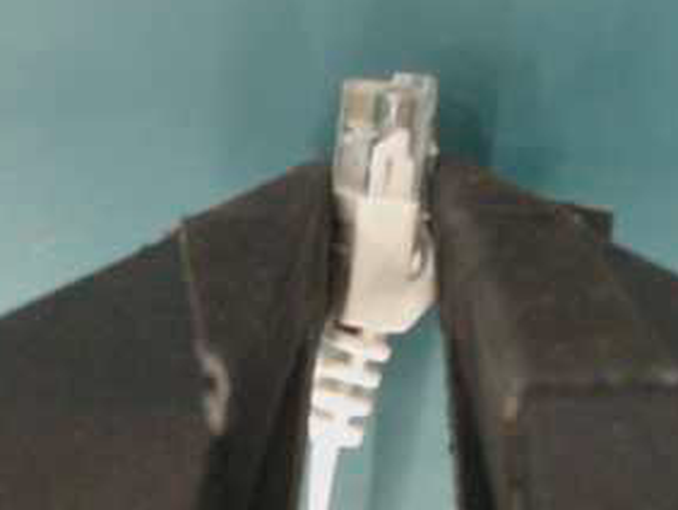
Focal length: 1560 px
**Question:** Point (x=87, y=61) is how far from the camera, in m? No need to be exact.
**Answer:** 0.17 metres

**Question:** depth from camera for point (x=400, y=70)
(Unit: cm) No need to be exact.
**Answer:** 17 centimetres

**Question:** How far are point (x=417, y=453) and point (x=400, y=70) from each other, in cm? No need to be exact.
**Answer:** 4 centimetres

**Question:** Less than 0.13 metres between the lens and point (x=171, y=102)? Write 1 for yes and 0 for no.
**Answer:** 0

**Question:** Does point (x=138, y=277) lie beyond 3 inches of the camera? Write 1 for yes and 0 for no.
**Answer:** 1

